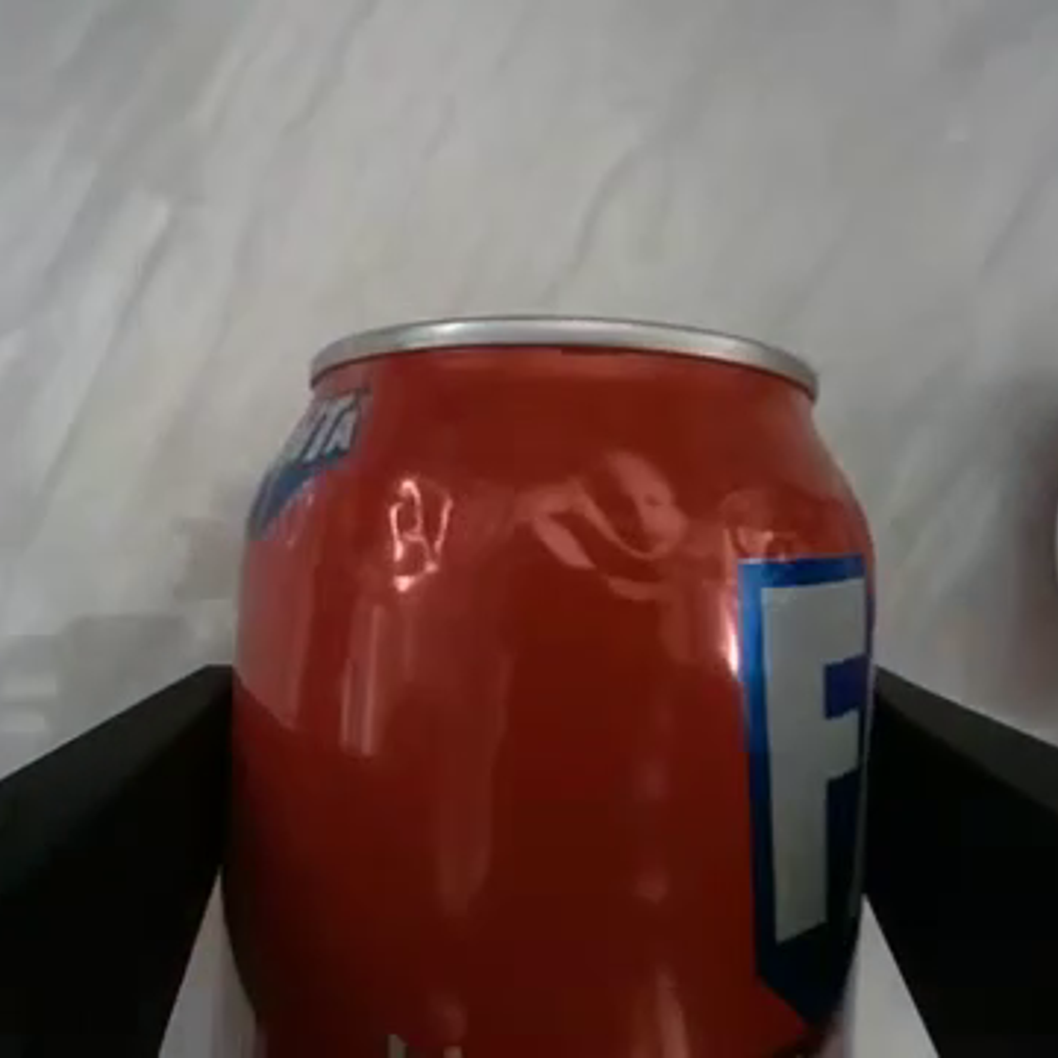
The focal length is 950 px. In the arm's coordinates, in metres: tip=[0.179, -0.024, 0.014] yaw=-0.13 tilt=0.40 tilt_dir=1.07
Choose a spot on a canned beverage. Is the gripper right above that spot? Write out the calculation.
Canned beverage: pixel (548, 797)
Spot straight below the gripper: (516, 704)
Error right in the picture ≈ -0.007 m (measured parallel to the ground, though from here the point appears right of the landing spot)
Error up in the picture ≈ -0.001 m
Picture right, in the arm's axes = (cos(yaw), sin(yaw)) = (cos(-0.13), sin(-0.13)) = (0.992, -0.130)
Picture up, in the arm's axes = (-sin(yaw), cos(yaw)) = (0.130, 0.992)
Move = error right × picture right + error up × picture up = -0.007 × (0.992, -0.130) + (-0.001) × (0.130, 0.992) = (-0.007, 0.000) m
New position = tip + move = (0.179, -0.024) + (-0.007, 0.000) = (0.172, -0.024) m
Distance to move = √((-0.007)² + 0.000²) = 0.007 m
Lined up (within 0.02 m)? 0.007 < 0.02, so yes
